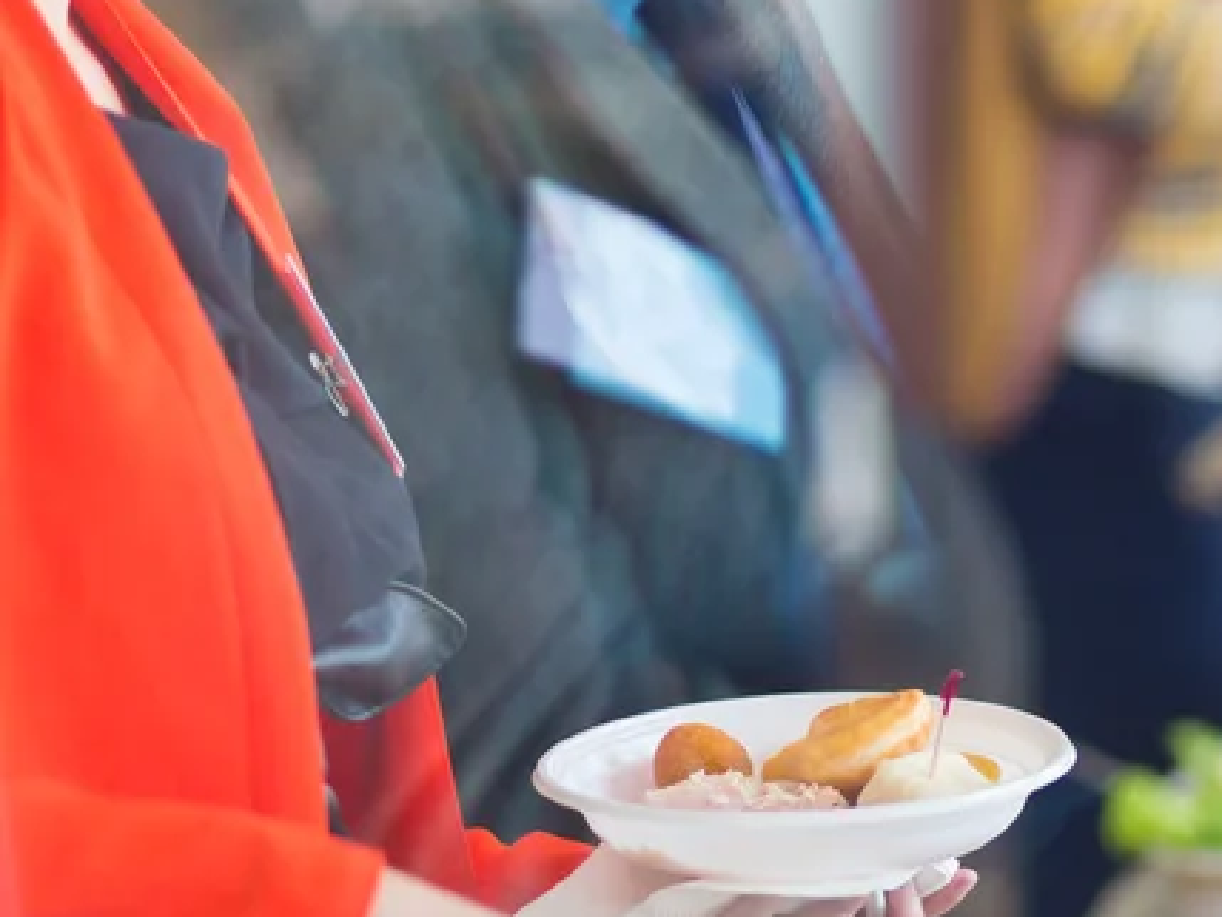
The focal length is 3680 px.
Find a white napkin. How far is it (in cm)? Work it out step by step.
Location: (665, 901)
Opposite edges: (522, 912), (955, 872)
Span in the image = sqrt((955 - 522)^2 + (912 - 872)^2) = 435 px
True span: about 16.9 cm
Depth = focal length * true span / span in the image = 3680 * 16.9 / 435 = 143.0 cm
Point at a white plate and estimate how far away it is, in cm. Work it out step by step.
Location: (799, 838)
Opposite edges: (548, 798), (1072, 764)
Span in the image = sqrt((1072 - 548)^2 + (798 - 764)^2) = 525 px
True span: about 20.2 cm
Depth = focal length * true span / span in the image = 3680 * 20.2 / 525 = 141.6 cm
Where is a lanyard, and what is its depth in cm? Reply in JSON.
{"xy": [263, 234], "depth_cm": 142.0}
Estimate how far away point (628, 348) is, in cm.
151.2
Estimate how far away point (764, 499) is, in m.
1.58
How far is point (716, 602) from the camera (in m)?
1.53
